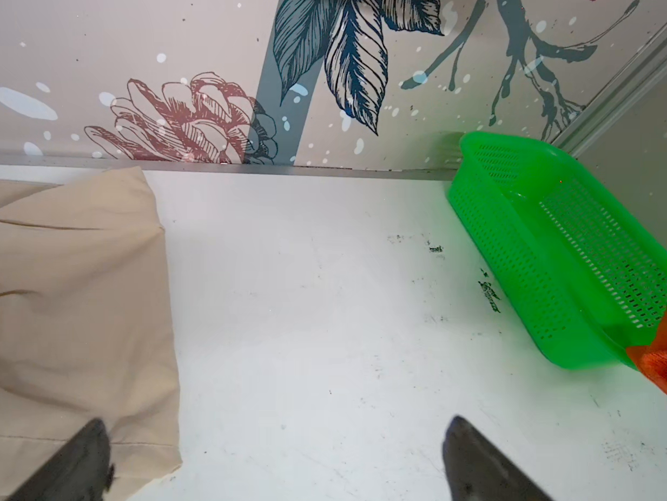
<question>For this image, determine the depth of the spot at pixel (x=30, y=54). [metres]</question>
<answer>0.332 metres</answer>
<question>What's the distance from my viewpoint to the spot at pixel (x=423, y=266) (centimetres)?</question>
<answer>55.0 centimetres</answer>
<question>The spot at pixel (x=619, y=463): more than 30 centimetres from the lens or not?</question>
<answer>yes</answer>
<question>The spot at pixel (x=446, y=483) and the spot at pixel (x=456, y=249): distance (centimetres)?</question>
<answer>31.3 centimetres</answer>
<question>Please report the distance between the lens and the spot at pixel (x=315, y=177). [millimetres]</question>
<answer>571 millimetres</answer>
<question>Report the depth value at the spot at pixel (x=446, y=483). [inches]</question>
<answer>15.2 inches</answer>
